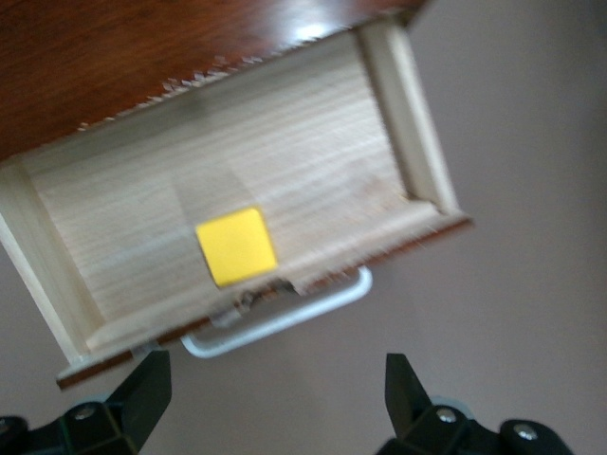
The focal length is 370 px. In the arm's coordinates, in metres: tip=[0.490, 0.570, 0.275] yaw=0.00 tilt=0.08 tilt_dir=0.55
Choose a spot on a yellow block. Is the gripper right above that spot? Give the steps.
Yellow block: at (234, 239)
Going straight down, the gripper lands at: (279, 299)
Error right in the picture ≈ -0.033 m
Error up in the picture ≈ 0.044 m
Picture right, in the arm's axes = (cos(yaw), sin(yaw)) = (cos(0.00), sin(0.00)) = (1.000, 0.000)
Picture up, in the arm's axes = (-sin(yaw), cos(yaw)) = (0.000, 1.000)
Move = error right × picture right + error up × picture up = -0.033 × (1.000, 0.000) + 0.044 × (0.000, 1.000) = (-0.033, 0.044) m
New position = tip + move = (0.490, 0.570) + (-0.033, 0.044) = (0.457, 0.614) m
Length of the move = √((-0.033)² + 0.044²) = 0.055 m
Lined up (within 0.02 m)? 0.055 ≥ 0.02, so no
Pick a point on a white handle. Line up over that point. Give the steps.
White handle: at (205, 350)
Going straight down, the gripper lands at: (279, 299)
Error right in the picture ≈ -0.061 m
Error up in the picture ≈ -0.048 m
Picture right, in the arm's axes = (cos(yaw), sin(yaw)) = (cos(0.00), sin(0.00)) = (1.000, 0.000)
Picture up, in the arm's axes = (-sin(yaw), cos(yaw)) = (0.000, 1.000)
Move = error right × picture right + error up × picture up = -0.061 × (1.000, 0.000) + (-0.048) × (0.000, 1.000) = (-0.061, -0.048) m
New position = tip + move = (0.490, 0.570) + (-0.061, -0.048) = (0.429, 0.522) m
Length of the move = √((-0.061)² + (-0.048)²) = 0.078 m
Lined up already (within 0.02 m)? 0.078 ≥ 0.02, so no
